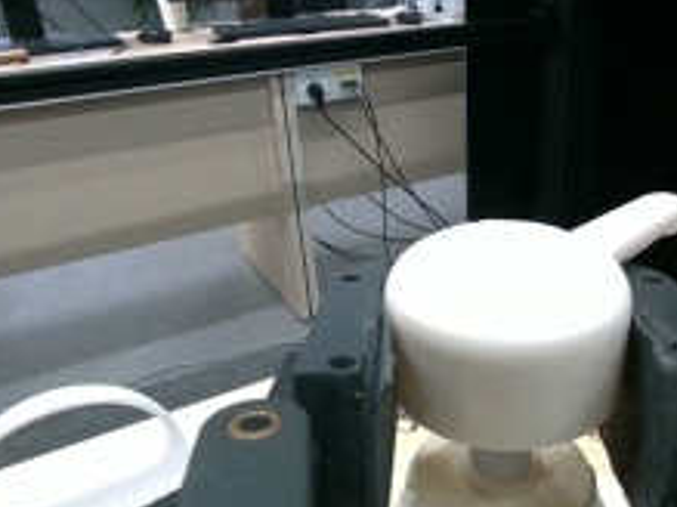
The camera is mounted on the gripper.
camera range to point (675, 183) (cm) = 125.2
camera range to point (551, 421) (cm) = 8.3
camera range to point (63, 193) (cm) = 155.0
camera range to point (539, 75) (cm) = 137.0
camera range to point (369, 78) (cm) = 170.2
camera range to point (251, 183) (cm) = 171.3
